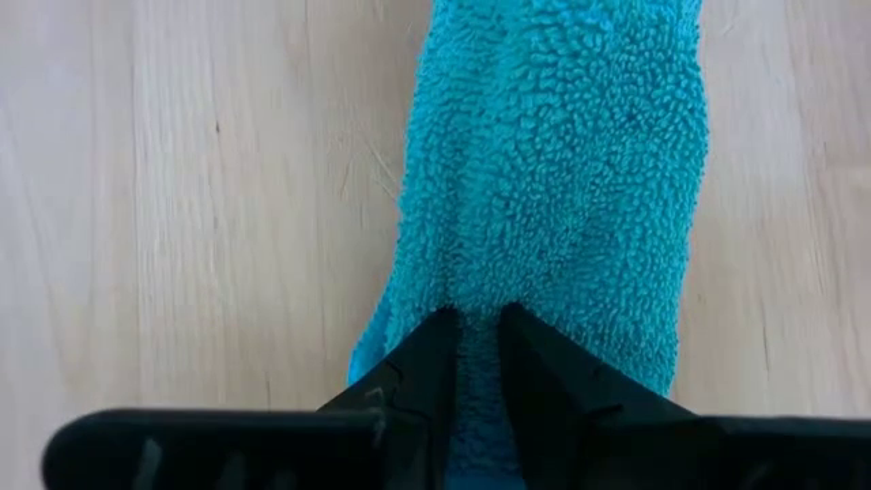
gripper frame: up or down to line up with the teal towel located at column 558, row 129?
up
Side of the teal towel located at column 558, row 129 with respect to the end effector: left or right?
right
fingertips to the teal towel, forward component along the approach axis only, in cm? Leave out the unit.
0.7
